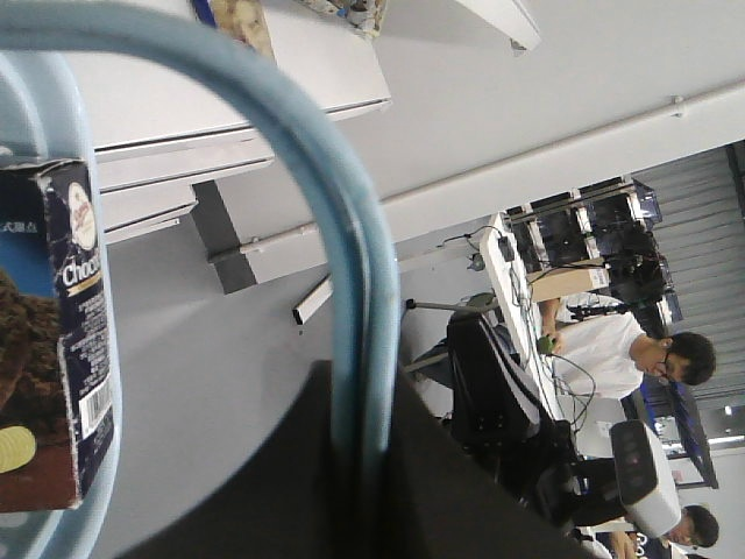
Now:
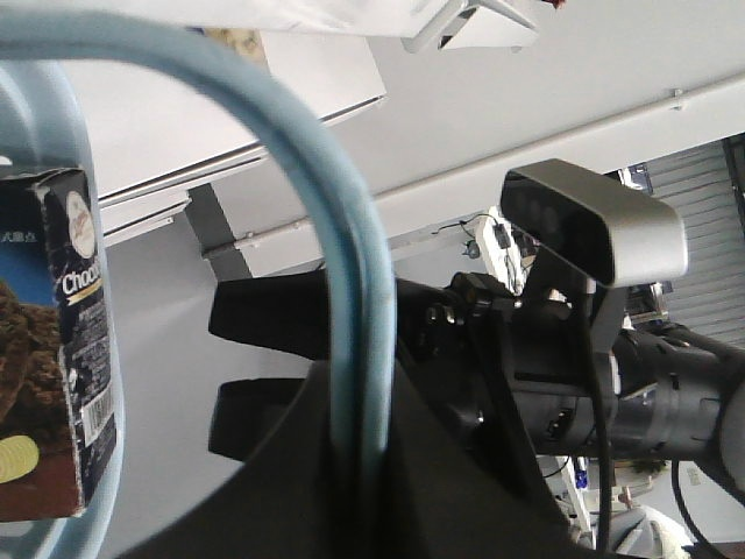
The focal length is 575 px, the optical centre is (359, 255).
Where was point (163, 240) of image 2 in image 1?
[169, 243]
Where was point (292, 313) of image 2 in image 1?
moved
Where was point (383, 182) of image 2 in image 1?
[387, 187]
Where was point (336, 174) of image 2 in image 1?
moved
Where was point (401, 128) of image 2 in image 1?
[405, 133]
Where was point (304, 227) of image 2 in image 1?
[310, 232]
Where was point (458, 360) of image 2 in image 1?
moved
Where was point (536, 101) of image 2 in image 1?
[538, 107]
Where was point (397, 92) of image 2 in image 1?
[402, 97]
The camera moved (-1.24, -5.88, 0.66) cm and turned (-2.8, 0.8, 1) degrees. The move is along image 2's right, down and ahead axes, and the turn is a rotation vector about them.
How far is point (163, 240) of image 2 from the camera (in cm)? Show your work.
Same point in image 1: (169, 243)
Lens distortion: small
With the camera's turn undone = (169, 243) rotated by (2.8, -0.8, -1) degrees = (159, 218)
Parallax in y = 218 − 240 = -22 px
Pixels from centre = 218 − 255 = -37 px
Depth = (focal length × move down − pixels from centre × move ahead) ÷ parallax = (575 × (-5.88) − (-37) × 0.66) ÷ (-22) = (-3381 − (-24.42)) ÷ (-22) = -3356.58 ÷ (-22) = 152.6 cm
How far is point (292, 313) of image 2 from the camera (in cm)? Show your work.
Same point in image 1: it moved, so can't triangulate
Depth ≈ 25.1 cm
